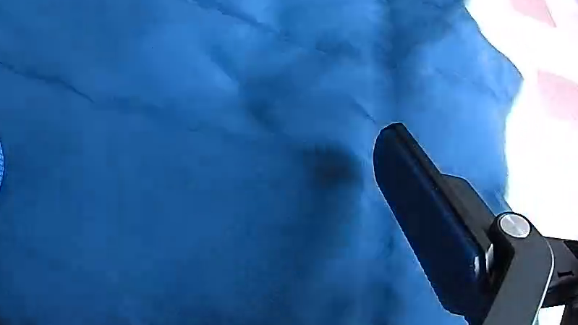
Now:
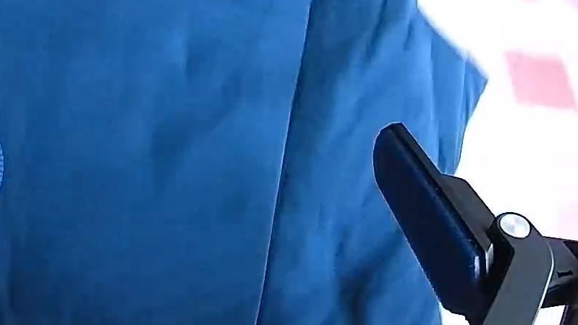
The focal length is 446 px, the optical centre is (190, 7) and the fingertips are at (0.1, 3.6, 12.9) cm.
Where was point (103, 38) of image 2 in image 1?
[166, 0]
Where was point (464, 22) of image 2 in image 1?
[497, 35]
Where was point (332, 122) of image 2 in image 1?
[414, 97]
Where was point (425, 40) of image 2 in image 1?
[480, 39]
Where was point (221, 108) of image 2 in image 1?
[298, 79]
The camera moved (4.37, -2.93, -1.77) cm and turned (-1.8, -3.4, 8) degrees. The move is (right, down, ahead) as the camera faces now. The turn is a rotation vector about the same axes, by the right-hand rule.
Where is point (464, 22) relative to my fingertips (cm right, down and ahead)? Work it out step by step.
Same point in image 1: (497, 35)
Lens distortion: too large to triangulate
Depth by eye ≈ 26.9 cm
Right of the camera ≈ 19.2 cm
Down from the camera ≈ 1.1 cm
Offset = (right, down, depth) - fingertips = (19.2, 1.1, 26.9) - (0.1, 3.6, 12.9) = (19.1, -2.5, 14.0) cm
Between the fingers? no
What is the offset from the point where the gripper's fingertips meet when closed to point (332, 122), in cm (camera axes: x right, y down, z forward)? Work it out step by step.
Same point in image 1: (414, 97)
Lens distortion: too large to triangulate
Depth by eye ≈ 17.1 cm
Right of the camera ≈ 5.8 cm
Down from the camera ≈ 4.7 cm
Offset = (right, down, depth) - fingertips = (5.8, 4.7, 17.1) - (0.1, 3.6, 12.9) = (5.7, 1.1, 4.2) cm
Between the fingers? no
